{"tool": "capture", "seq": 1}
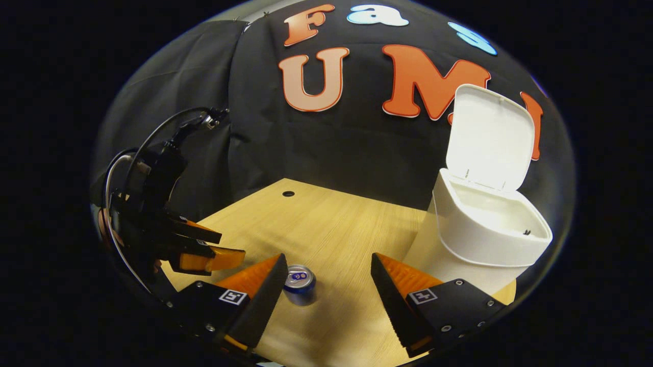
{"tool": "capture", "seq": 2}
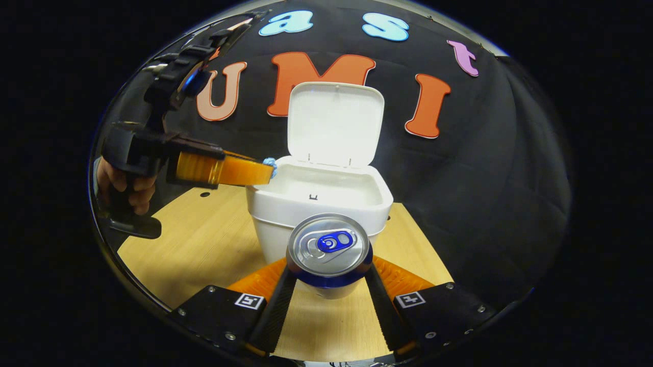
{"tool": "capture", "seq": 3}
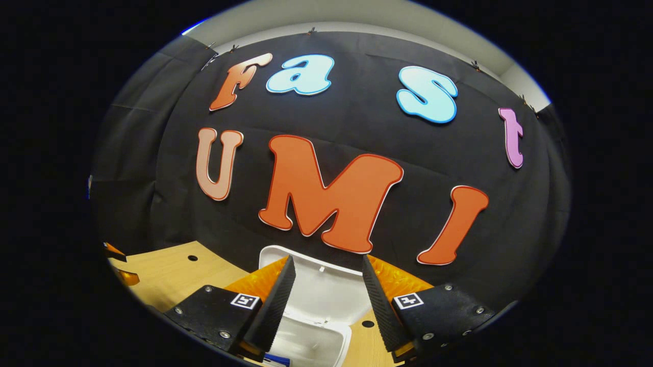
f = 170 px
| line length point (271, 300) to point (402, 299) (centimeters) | 7.4 |
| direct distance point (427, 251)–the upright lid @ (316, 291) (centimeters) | 35.7 |
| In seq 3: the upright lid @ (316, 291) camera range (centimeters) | 18.8 |
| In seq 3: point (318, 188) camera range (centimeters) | 40.4 |
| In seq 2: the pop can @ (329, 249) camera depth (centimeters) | 10.3 |
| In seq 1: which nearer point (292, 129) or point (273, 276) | point (273, 276) |
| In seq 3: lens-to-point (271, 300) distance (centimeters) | 6.9 |
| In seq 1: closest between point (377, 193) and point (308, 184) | point (377, 193) |
